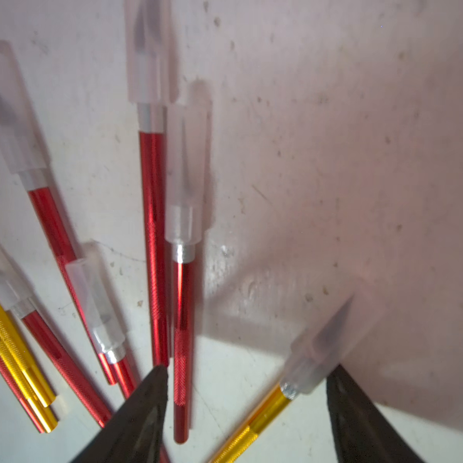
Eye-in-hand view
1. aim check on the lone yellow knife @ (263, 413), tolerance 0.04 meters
yes
